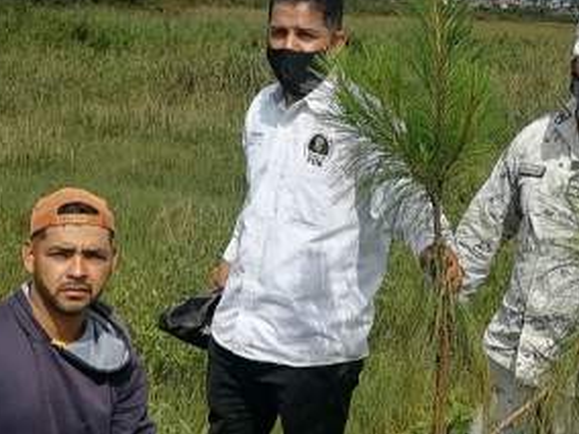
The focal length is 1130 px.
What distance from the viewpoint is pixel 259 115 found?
3.43m

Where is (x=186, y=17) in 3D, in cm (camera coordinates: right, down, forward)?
(-61, -120, 691)

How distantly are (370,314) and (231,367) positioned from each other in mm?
456

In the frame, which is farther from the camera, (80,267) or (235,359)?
(235,359)

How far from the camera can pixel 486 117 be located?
2.01 m

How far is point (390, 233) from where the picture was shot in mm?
3256

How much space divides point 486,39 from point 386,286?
2986mm

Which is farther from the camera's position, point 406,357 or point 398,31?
point 406,357

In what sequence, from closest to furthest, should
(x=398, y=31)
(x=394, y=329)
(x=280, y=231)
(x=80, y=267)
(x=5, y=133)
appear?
(x=398, y=31) < (x=80, y=267) < (x=280, y=231) < (x=394, y=329) < (x=5, y=133)

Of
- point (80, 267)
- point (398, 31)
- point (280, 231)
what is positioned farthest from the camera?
point (280, 231)

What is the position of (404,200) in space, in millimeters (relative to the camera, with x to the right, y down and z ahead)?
(248, -35, 2405)

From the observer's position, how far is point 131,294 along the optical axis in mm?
5803

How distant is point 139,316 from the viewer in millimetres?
5555

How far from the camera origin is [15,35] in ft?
30.4

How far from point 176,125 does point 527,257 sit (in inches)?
236

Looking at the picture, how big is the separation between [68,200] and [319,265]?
100 centimetres

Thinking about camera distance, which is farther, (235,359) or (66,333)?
(235,359)

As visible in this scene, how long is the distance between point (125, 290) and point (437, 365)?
12.5 feet

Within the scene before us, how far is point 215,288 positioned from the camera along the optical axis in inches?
145

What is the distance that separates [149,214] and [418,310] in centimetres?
472

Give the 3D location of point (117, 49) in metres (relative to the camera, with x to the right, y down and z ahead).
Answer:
(-1.41, -1.38, 9.51)

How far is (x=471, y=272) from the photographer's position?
294 centimetres

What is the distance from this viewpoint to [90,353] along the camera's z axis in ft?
8.31
